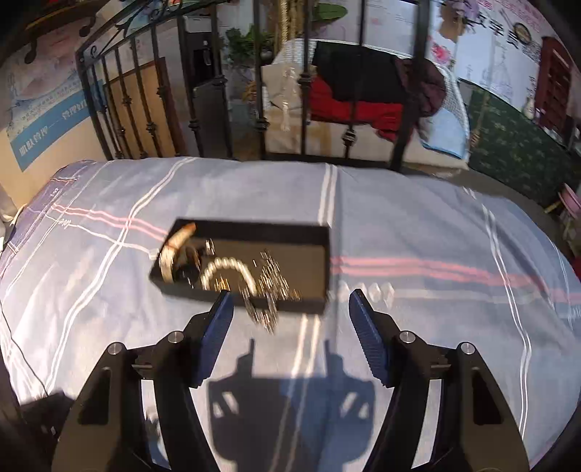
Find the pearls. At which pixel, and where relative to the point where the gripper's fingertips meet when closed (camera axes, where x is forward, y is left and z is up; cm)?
(229,262), offset (13.9, 7.5, 0.3)

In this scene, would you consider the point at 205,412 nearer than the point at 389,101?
Yes

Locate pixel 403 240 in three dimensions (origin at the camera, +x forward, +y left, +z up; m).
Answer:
(0.274, -0.153, -0.008)

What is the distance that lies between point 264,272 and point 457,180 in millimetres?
1495

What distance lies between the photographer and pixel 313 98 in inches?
36.39

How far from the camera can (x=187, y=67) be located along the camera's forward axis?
0.757 metres

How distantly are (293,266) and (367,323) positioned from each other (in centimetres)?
17.9

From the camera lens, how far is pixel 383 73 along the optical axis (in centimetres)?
84.4

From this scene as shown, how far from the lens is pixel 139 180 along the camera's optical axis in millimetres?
388

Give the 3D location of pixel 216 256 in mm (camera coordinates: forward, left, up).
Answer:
(278, 95, -28)

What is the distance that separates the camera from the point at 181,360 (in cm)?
6.5

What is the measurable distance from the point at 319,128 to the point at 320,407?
1.005 m

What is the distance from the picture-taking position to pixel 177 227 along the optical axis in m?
0.268

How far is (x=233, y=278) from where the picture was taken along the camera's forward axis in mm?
257

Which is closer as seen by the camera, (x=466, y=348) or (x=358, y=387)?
(x=466, y=348)

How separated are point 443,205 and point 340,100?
83.2cm

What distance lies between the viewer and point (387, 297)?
0.222 meters

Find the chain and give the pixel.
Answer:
(265, 309)

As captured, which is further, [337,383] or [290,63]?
[290,63]

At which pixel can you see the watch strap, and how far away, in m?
(178, 243), 0.221 m
